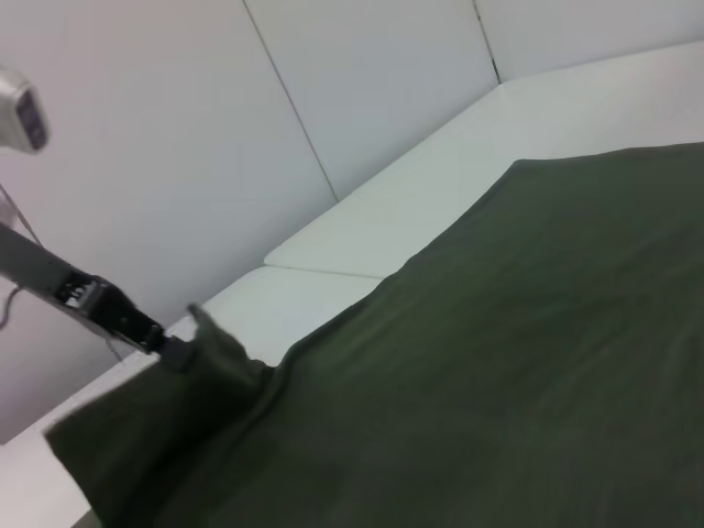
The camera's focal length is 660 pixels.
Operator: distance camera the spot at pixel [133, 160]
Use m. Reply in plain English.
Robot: The range from the camera to the spot at pixel [133, 160] is 0.887 m.
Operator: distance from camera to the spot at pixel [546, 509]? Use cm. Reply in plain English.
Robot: The distance from the camera to the spot at pixel [546, 509] is 36.0 cm.
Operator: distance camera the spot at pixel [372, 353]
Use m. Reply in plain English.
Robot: The spot at pixel [372, 353] appears at a camera distance of 0.580 m.
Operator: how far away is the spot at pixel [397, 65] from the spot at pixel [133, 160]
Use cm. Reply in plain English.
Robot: Going straight from the spot at pixel [133, 160] to the spot at pixel [397, 65] covers 45.8 cm.
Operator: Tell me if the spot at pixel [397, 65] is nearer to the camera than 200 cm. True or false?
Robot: True
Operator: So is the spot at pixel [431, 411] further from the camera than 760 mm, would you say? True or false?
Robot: False
